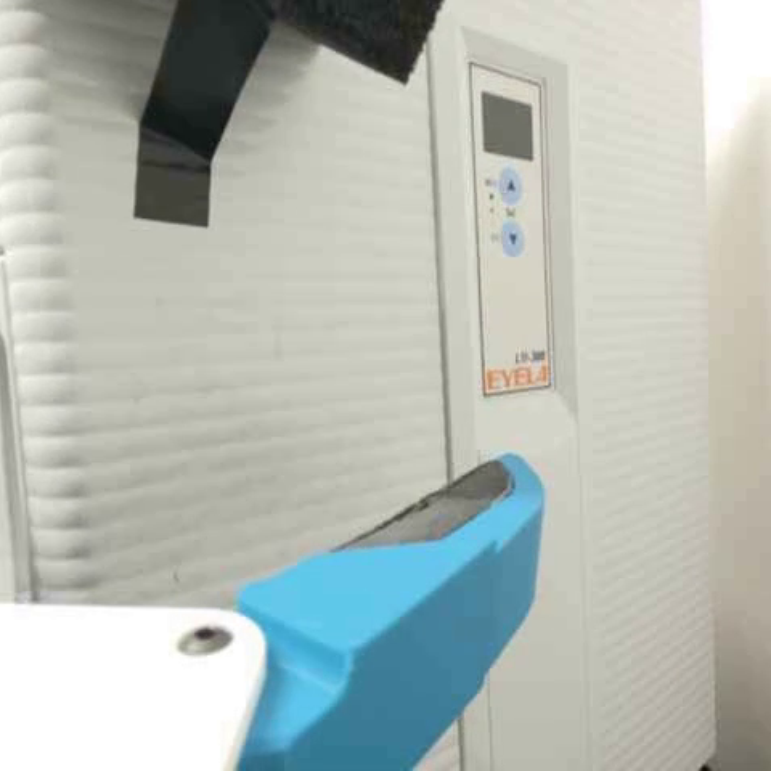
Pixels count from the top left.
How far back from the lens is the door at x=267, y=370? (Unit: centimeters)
Roughly 18.1 centimeters.
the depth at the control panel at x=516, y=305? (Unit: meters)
Its depth is about 0.236 meters.
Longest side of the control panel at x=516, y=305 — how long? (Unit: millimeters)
Maybe 104 millimeters.
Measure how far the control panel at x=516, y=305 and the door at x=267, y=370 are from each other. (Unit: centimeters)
Straight line: 9.3 centimeters.
